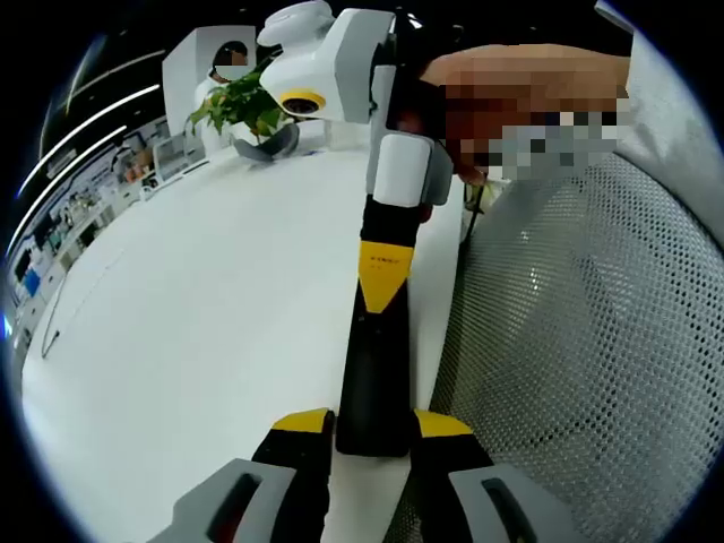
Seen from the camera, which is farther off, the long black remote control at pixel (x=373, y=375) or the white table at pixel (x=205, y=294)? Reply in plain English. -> I'd go with the white table.
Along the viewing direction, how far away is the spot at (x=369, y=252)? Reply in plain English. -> Roughly 11.0 cm from the viewpoint.
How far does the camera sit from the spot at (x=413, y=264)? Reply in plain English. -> Roughly 21.4 cm.
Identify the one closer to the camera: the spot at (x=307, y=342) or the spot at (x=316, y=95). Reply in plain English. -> The spot at (x=316, y=95), I think.
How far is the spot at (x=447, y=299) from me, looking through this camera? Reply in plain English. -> Estimated at 18.4 cm.
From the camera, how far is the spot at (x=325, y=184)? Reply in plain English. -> It's about 35.6 cm away.
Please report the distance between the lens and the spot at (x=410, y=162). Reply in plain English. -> Estimated at 8.1 cm.
